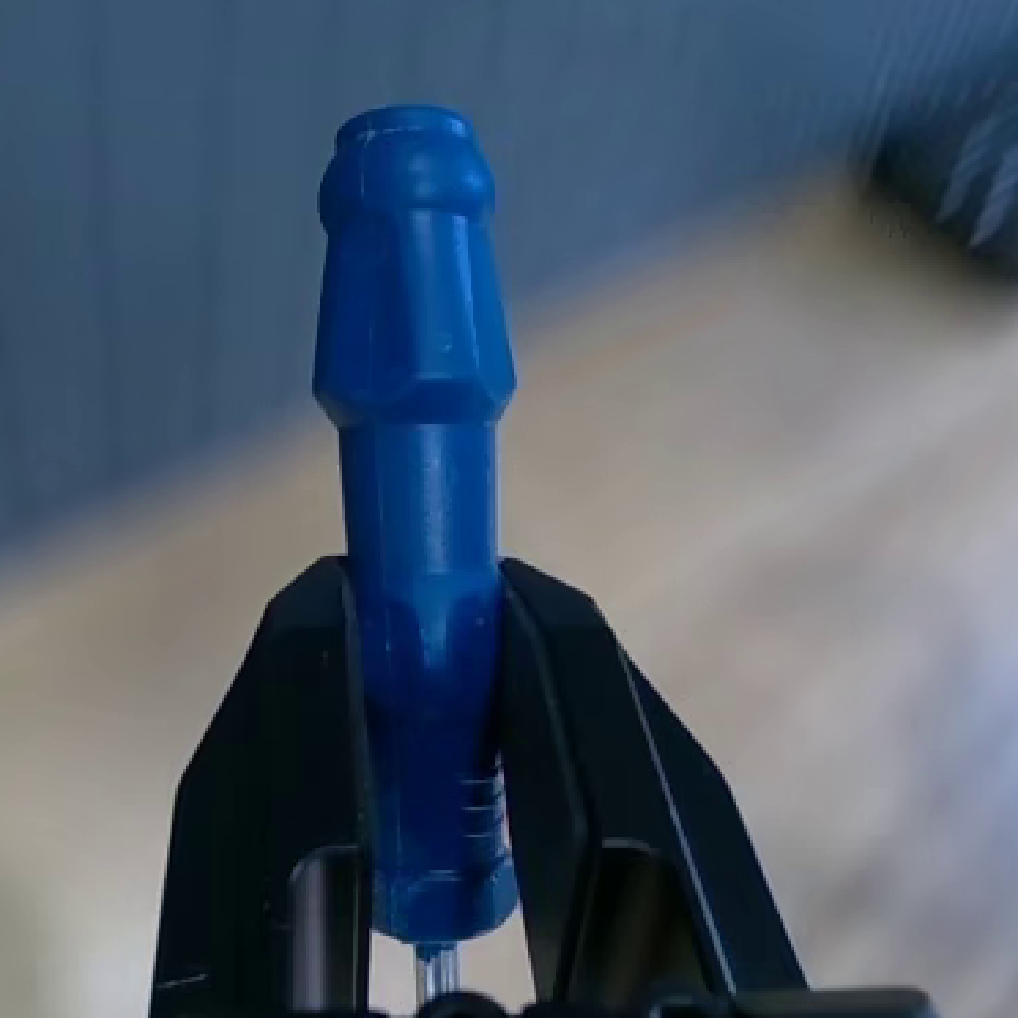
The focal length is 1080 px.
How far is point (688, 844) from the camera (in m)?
0.085
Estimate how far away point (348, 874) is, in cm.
8.5
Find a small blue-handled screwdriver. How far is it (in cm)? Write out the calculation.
Pixel: (414, 455)
Opposite edges: (413, 108), (417, 948)
Size in pixels = sqrt((417 - 413)^2 + (948 - 108)^2) = 840 px
Real size ≈ 9.0 cm
Distance = focal length * real size / size in pixels = 1080 * 9.0 / 840 = 11.6 cm
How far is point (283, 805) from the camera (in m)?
0.088
